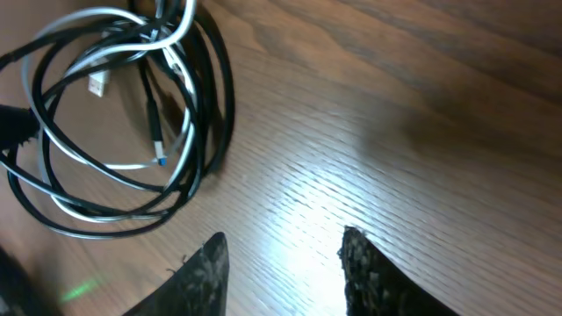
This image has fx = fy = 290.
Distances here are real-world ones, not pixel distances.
The distance of the point at (448, 228) from the point at (73, 237) is about 13.5 inches.
The range from the camera to the point at (448, 228) is 4.9 inches.
The direct distance between the point at (176, 276) and the point at (299, 53) works out to 4.5 inches.
